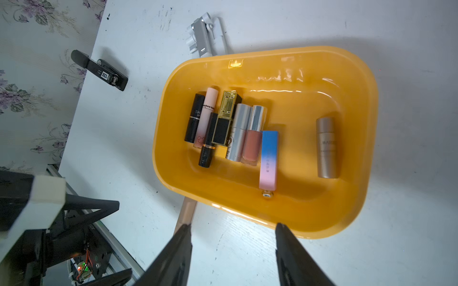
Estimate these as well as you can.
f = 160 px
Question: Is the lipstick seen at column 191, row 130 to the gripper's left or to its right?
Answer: left

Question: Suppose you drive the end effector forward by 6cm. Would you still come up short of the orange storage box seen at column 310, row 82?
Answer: yes

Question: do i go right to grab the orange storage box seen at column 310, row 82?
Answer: yes

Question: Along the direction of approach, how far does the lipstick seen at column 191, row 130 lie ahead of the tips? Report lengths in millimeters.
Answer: roughly 175mm

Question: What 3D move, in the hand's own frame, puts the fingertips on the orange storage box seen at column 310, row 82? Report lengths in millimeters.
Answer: right 96mm; up 61mm; forward 142mm

